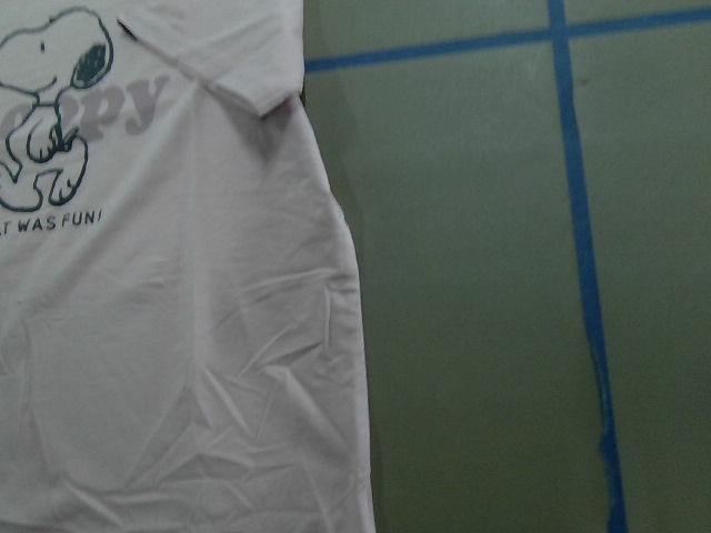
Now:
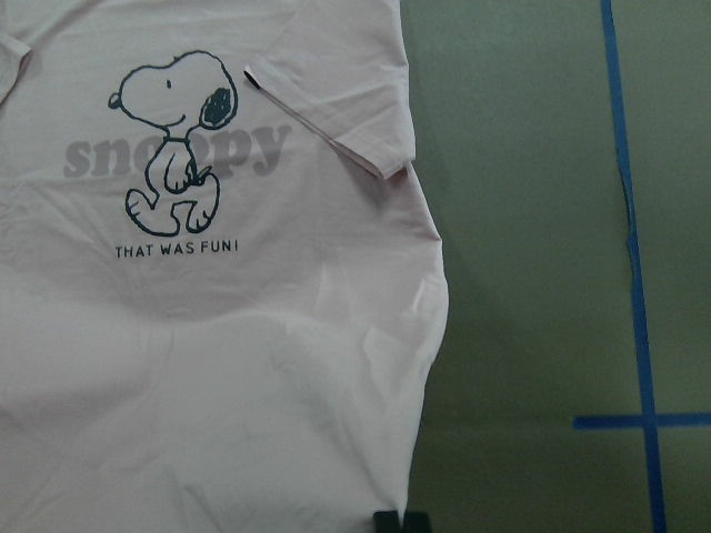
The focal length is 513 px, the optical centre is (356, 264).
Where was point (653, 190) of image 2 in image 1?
[639, 364]
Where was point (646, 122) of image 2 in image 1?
[625, 260]
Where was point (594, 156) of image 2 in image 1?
[549, 309]
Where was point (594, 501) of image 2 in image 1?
out of view
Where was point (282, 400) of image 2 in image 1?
out of view
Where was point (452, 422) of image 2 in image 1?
out of view
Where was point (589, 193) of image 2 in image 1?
[541, 366]
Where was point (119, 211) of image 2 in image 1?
out of view
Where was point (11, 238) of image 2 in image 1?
out of view
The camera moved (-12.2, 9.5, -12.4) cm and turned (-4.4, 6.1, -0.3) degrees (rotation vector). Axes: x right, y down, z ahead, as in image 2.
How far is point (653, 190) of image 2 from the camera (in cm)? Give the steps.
Match in image 1: (639, 364)
Lens distortion: small
Without the rotation = (639, 364) rotated by (4.4, -6.1, 0.3) degrees = (568, 321)
Disparity in y = 321 − 190 = 131 px
Pixels from centre = 321 − 264 = 57 px
Depth = (focal length × move down − pixels from centre × move ahead) ÷ disparity = (513 × 9.5 − 57 × (-12.4)) ÷ 131 = (4873.5 − (-706.8)) ÷ 131 = 5580.3 ÷ 131 = 42.6 cm
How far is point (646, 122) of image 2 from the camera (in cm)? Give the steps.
Match in image 1: (625, 260)
Lens distortion: small
Without the rotation = (625, 260) rotated by (4.4, -6.1, 0.3) degrees = (560, 223)
Disparity in y = 223 − 122 = 101 px
Pixels from centre = 223 − 264 = -41 px
Depth = (focal length × move down − pixels from centre × move ahead) ÷ disparity = (513 × 9.5 − (-41) × (-12.4)) ÷ 101 = (4873.5 − 508.4) ÷ 101 = 4365.1 ÷ 101 = 43.2 cm
